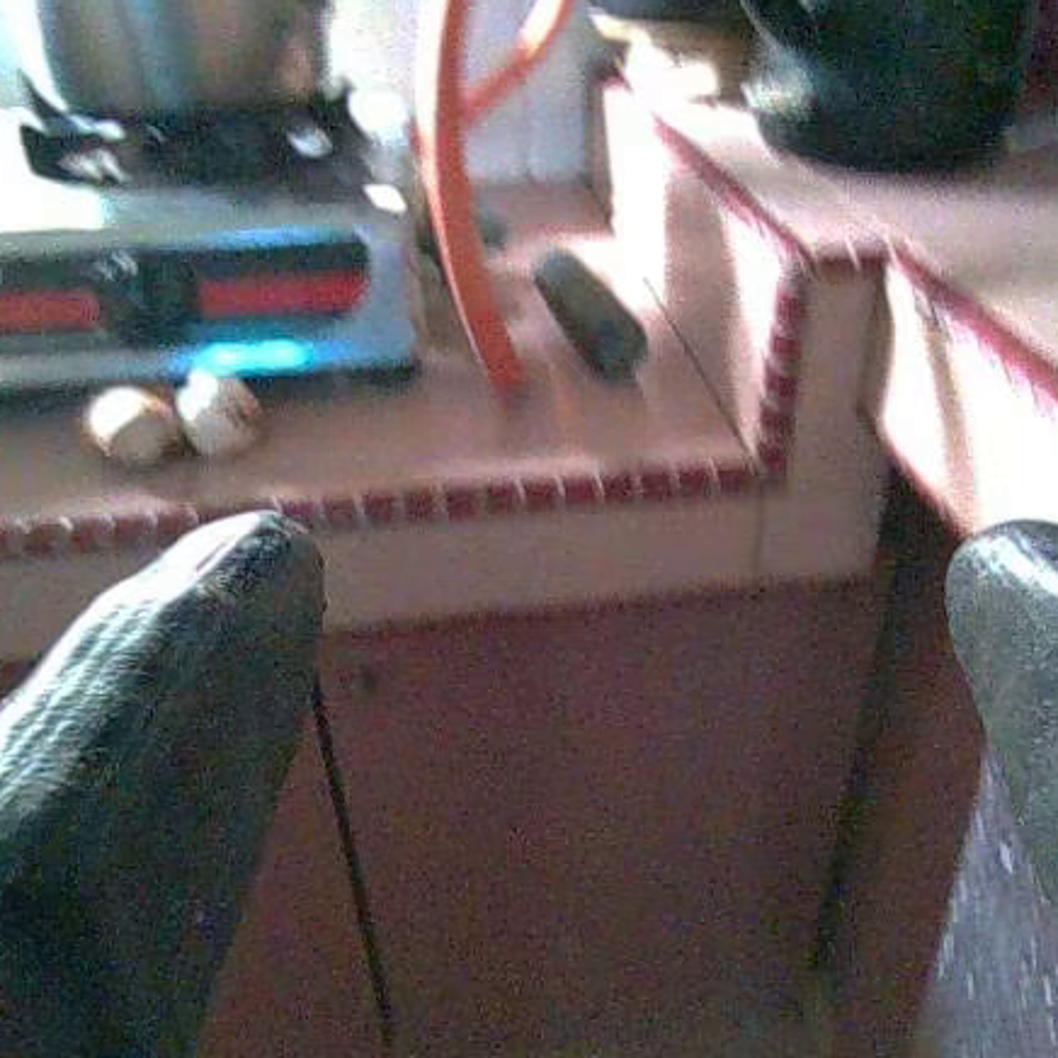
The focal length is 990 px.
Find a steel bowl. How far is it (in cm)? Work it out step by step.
Position in the image: (129, 35)
Edge pixels: (15, 36), (323, 36)
Apparent size = 323 - 15 = 308 px
Actual size ≈ 18.0 cm
Depth = focal length * actual size / apparent size = 990 * 18.0 / 308 = 57.9 cm
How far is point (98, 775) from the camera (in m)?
0.062
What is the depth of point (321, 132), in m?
0.644
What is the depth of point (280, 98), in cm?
62.0
